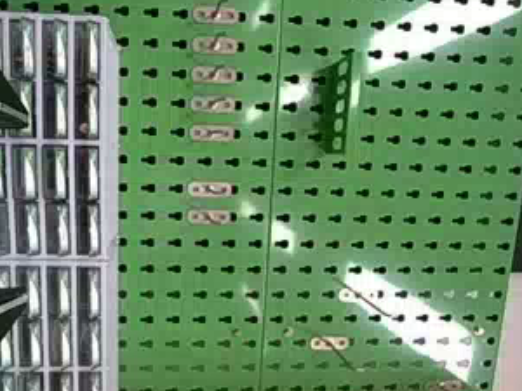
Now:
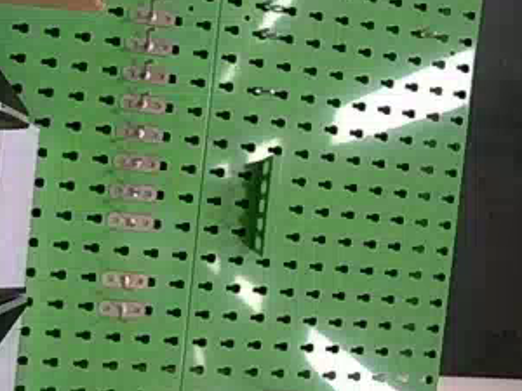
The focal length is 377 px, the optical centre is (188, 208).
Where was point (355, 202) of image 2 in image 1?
[430, 100]
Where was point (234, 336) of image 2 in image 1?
[313, 236]
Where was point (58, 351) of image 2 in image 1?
[153, 258]
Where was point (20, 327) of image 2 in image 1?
[118, 238]
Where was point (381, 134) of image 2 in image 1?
[458, 27]
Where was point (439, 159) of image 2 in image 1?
[519, 47]
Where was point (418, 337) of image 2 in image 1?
[491, 231]
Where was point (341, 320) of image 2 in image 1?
[416, 217]
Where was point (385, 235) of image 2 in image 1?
[460, 132]
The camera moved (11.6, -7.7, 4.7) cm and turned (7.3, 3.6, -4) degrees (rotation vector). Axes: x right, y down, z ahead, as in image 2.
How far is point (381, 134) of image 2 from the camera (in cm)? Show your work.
Same point in image 1: (458, 27)
Lens distortion: too large to triangulate
Estimated depth ≈ 78.1 cm
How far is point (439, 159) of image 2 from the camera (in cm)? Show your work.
Same point in image 1: (519, 47)
Lens distortion: too large to triangulate
Estimated depth ≈ 78.3 cm
